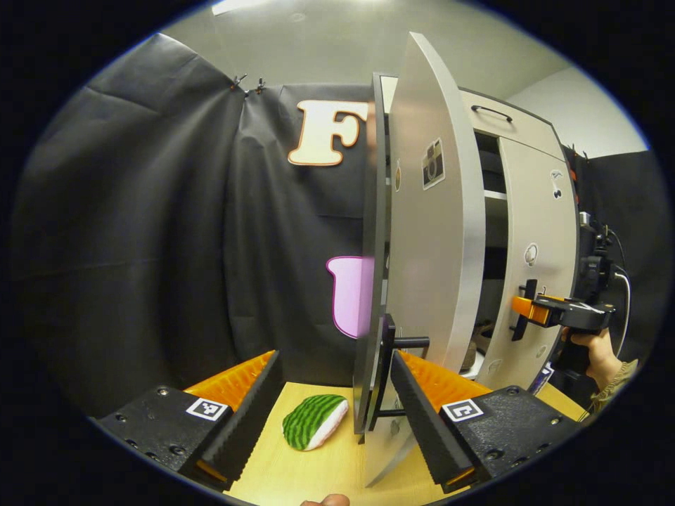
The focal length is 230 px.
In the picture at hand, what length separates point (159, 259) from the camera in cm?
37.4

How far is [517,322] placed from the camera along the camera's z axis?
0.320 meters

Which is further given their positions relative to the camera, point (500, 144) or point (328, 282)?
point (328, 282)

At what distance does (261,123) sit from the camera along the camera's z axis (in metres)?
0.593

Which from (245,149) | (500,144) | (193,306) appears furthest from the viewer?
(245,149)

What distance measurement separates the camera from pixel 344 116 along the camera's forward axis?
2.001 ft

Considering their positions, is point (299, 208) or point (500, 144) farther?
point (299, 208)

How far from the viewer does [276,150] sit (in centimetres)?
60.4

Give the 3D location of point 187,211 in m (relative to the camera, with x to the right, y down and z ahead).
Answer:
(-0.364, -0.114, 0.450)

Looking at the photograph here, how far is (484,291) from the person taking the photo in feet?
1.975

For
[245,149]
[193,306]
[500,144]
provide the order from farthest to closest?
[245,149] → [193,306] → [500,144]

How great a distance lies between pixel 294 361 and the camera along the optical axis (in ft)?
2.096

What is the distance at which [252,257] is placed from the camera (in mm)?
613

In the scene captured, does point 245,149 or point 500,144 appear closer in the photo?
point 500,144

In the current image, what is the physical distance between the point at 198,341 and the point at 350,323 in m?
0.427

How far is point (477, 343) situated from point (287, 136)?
0.875m

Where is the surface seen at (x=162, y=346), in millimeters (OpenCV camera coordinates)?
(-388, 234, 343)

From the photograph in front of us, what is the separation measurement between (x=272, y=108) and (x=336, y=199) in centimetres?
44.9

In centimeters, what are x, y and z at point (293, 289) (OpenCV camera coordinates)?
(-12.5, 11.7, 62.2)

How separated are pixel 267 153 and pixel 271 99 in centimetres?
27.4

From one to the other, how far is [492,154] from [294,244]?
0.618 meters

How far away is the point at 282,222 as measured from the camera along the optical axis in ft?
1.989

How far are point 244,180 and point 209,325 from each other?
0.482 m
